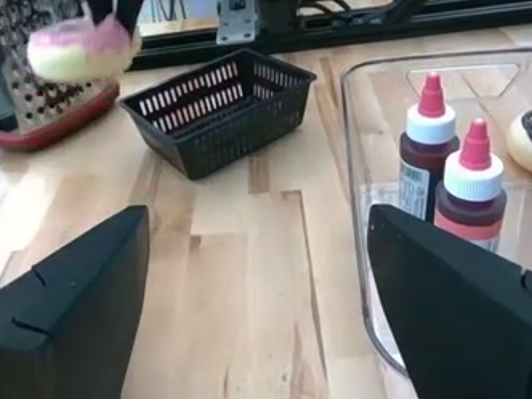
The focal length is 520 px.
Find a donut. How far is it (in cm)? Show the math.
Pixel: (79, 50)
Edges: (26, 50), (135, 50)
Size in pixels = 135 - 26 = 109 px
Physical size ~ 6.8 cm
Distance from the camera = focal length * physical size / size in pixels = 520 * 6.8 / 109 = 32.4 cm
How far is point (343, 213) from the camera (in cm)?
39.2
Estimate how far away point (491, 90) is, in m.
0.506
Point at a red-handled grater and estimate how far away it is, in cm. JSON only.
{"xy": [4, 18], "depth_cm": 48.6}
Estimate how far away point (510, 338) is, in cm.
6.4
